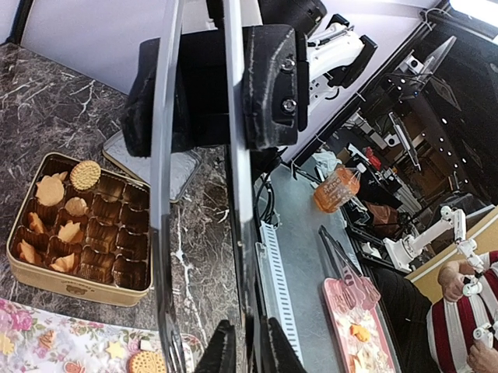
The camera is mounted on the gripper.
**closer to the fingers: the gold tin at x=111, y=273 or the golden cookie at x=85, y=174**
gold tin

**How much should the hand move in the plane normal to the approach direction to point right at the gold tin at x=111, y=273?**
left 16.2 cm, down 12.4 cm

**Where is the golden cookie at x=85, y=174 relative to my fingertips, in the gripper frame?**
left 22.2 cm, down 3.0 cm, forward 24.4 cm

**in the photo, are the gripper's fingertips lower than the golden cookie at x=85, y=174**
yes

